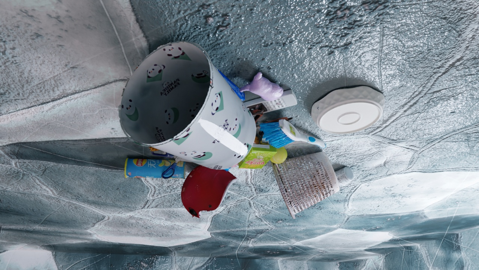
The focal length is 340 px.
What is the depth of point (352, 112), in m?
0.962
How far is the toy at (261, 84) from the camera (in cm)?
87.8
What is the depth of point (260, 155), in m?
1.134
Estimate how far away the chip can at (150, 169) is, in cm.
123.8
